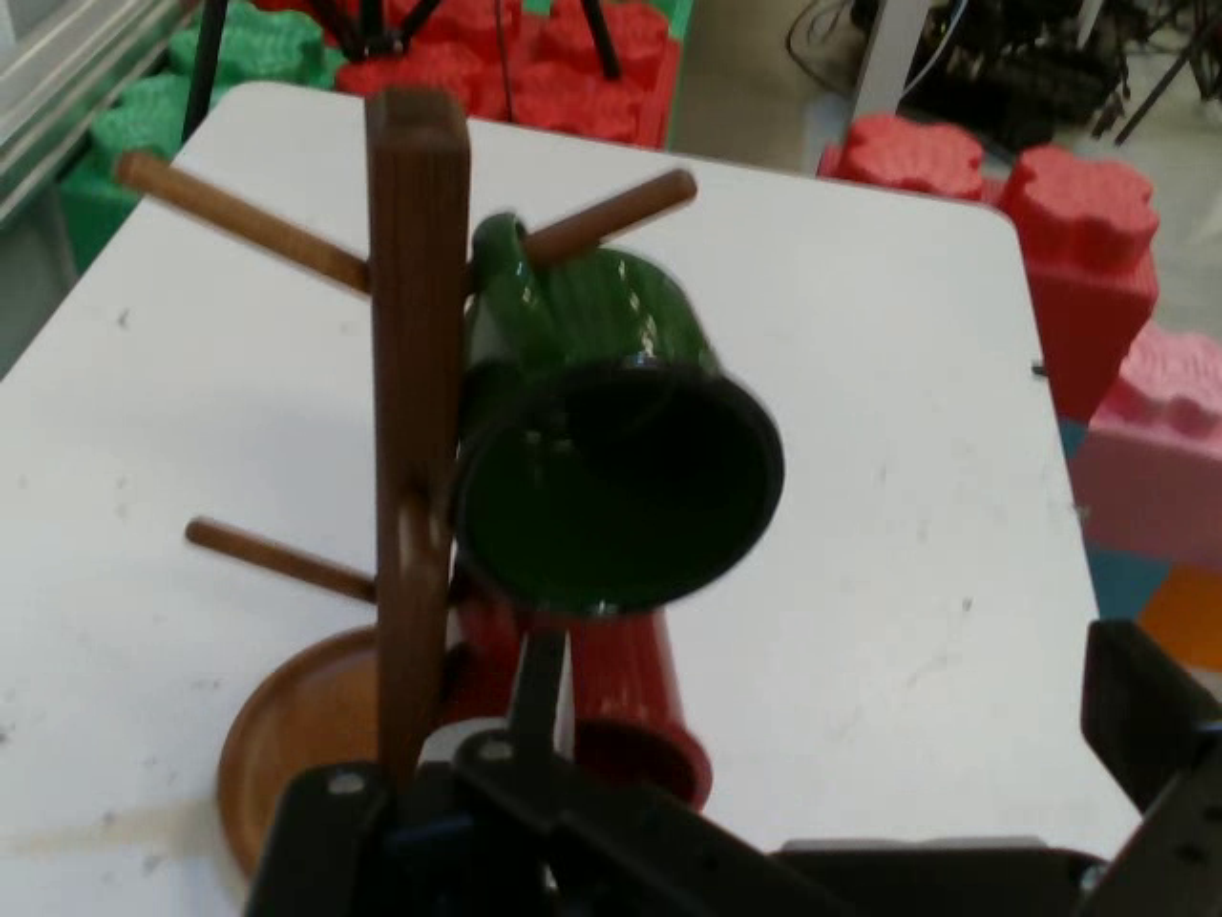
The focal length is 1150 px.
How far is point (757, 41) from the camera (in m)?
2.227
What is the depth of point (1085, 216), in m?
0.972
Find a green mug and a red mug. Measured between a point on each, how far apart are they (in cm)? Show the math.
Green mug: at (621, 469), depth ≈ 37.1 cm
Red mug: at (621, 755), depth ≈ 46.1 cm
Gap in the image plane ≈ 11.5 cm
Depth gap = 46.1 - 37.1 = 9.0 cm
Distance = √(gap in the image plane² + depth gap²) = √(11.5² + 9.0²) = 14.6 cm
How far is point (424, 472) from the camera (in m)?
0.316
